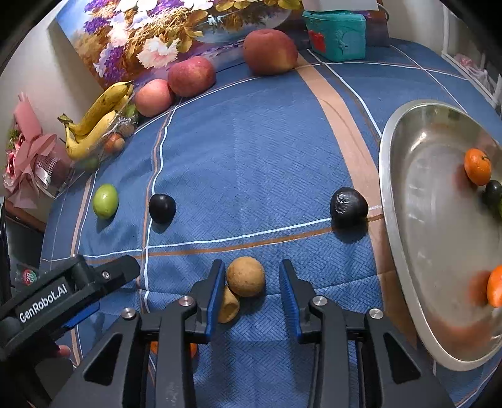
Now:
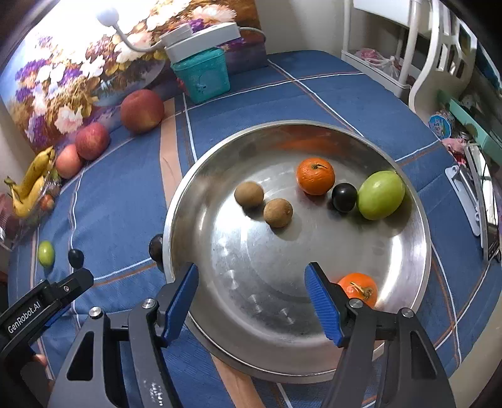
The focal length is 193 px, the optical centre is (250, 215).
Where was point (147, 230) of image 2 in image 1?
[314, 181]
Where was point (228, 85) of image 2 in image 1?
[364, 53]
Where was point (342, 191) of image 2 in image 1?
[495, 187]
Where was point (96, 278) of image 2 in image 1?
[200, 242]
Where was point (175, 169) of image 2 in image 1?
[345, 116]
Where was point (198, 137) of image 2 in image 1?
[361, 91]
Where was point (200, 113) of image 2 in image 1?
[346, 70]
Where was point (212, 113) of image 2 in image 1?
[361, 74]
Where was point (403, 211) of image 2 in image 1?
out of view
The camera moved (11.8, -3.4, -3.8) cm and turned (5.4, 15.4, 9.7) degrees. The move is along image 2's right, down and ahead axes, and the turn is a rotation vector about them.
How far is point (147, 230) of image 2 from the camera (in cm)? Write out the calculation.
Match in image 1: (314, 181)
Lens distortion: too large to triangulate
Depth by eye ≈ 18.8 cm
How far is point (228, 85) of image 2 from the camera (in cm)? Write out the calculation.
Match in image 1: (364, 53)
Lens distortion: too large to triangulate
Depth by eye ≈ 27.4 cm
